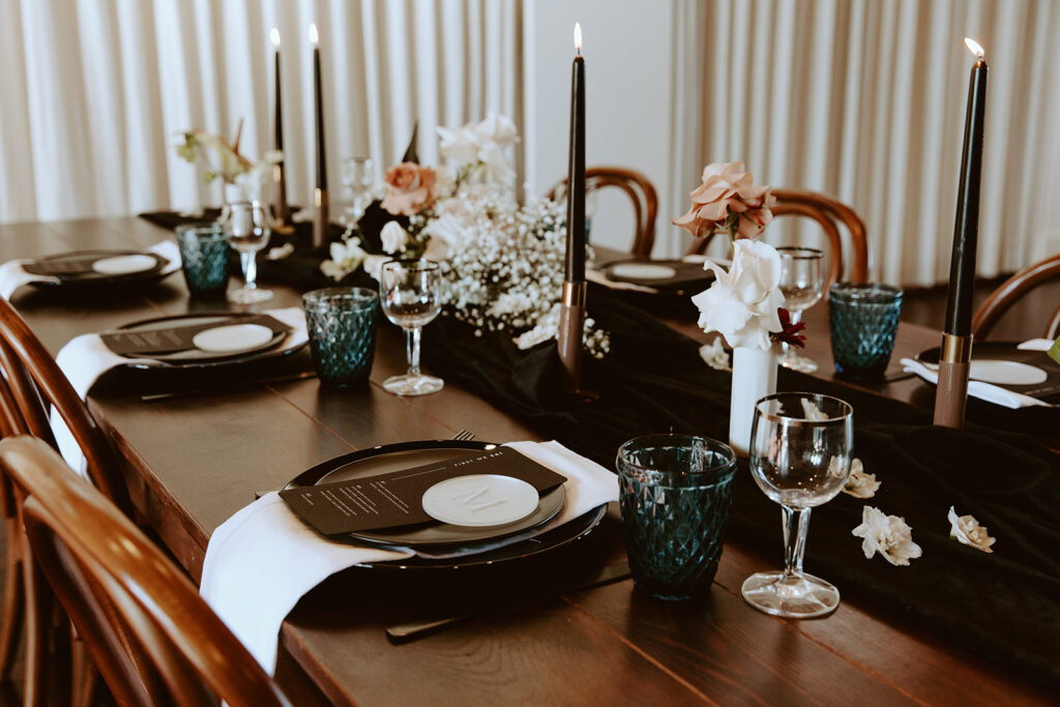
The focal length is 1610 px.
the black charger plate @ column 430, row 455 z-depth: 1.54 meters
range to the silver knife @ column 446, row 621: 1.25 meters
real distance the black menu card @ column 403, row 492 to the black charger plate @ column 430, row 455: 0.13 meters
measured depth of the spot at pixel column 214, row 460: 1.58 meters
further back: the spot at pixel column 235, row 361 or the white cloth napkin @ column 304, row 557: the spot at pixel column 235, row 361
distance camera to the spot at pixel column 664, row 580: 1.28 meters
